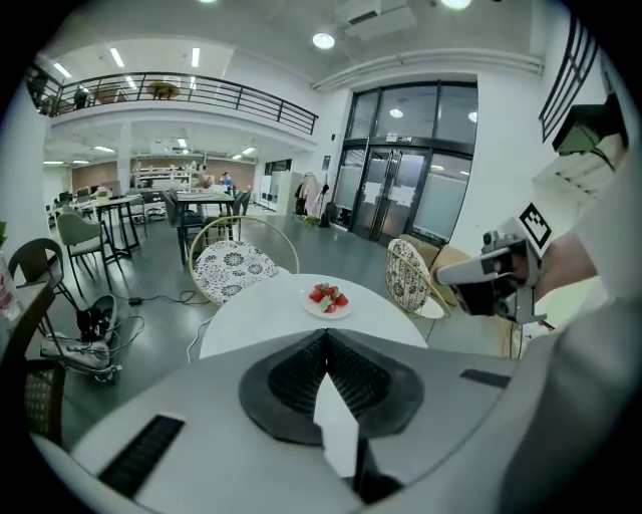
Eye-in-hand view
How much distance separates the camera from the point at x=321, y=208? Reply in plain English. The point at x=321, y=208 is at a depth of 426.9 cm.
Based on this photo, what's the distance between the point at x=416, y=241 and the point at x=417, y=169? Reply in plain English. Measured in 3D, the distance from the point at x=416, y=241 to the point at x=417, y=169 is 176.2 cm.
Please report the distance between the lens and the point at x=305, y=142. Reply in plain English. The point at x=305, y=142 is at a depth of 412.8 cm.
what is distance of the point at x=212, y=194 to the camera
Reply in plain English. From where the picture was taken, the point at x=212, y=194 is about 159.3 cm away.
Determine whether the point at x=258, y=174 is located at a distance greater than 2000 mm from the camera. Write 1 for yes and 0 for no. 1
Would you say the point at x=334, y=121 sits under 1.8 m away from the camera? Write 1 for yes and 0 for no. 0
